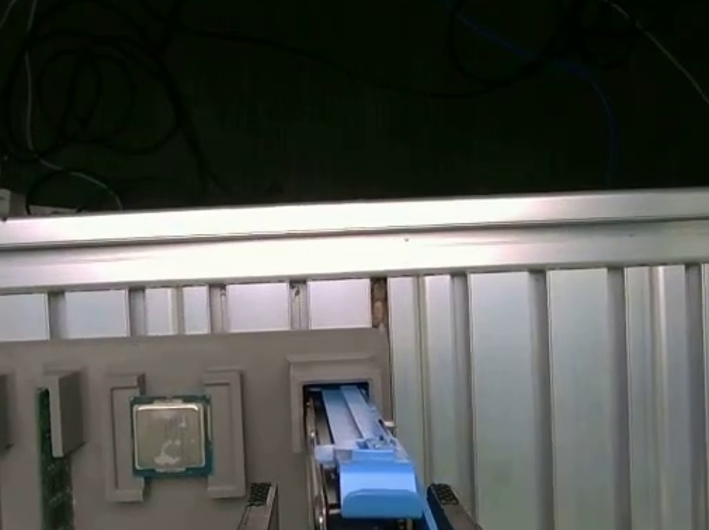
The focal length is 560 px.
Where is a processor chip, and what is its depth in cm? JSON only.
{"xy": [169, 436], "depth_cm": 25.1}
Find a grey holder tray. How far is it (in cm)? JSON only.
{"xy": [83, 355], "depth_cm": 26.0}
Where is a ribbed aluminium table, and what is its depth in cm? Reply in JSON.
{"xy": [573, 370], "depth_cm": 27.4}
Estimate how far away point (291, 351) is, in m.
0.264
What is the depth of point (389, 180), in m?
1.087
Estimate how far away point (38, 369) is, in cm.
26.0
